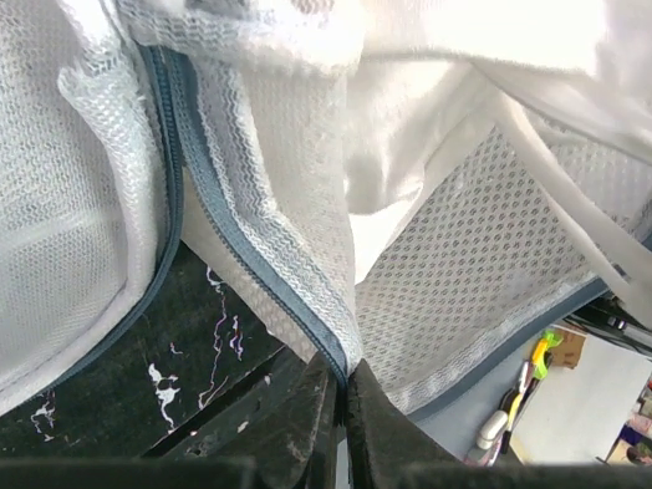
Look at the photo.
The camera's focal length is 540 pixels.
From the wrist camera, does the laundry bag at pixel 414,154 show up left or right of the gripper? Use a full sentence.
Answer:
The side of the gripper that the laundry bag at pixel 414,154 is on is the right.
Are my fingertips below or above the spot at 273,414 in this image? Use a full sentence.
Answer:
The fingertips appear above the spot at 273,414 in the image.
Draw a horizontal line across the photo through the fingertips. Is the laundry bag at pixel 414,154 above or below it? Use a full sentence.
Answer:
In the photo, the laundry bag at pixel 414,154 is above the fingertips.
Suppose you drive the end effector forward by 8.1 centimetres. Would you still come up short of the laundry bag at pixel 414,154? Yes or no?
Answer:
no
